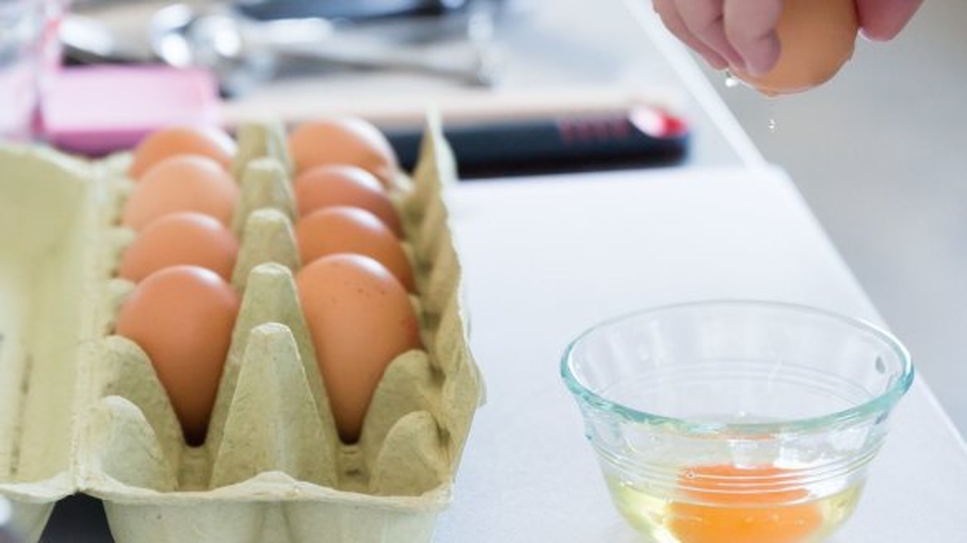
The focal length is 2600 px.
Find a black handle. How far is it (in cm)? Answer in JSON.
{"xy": [557, 144], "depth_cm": 113.8}
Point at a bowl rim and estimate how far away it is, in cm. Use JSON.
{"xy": [749, 426], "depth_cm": 75.5}
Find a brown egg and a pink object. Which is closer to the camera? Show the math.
Brown egg: pixel (355, 330), depth: about 85.2 cm
Pink object: pixel (123, 105), depth: about 117.1 cm
Comparison: 85.2 < 117.1
Closer: brown egg
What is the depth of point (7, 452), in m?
0.838
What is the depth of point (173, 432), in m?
0.839
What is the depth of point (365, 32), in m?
1.302
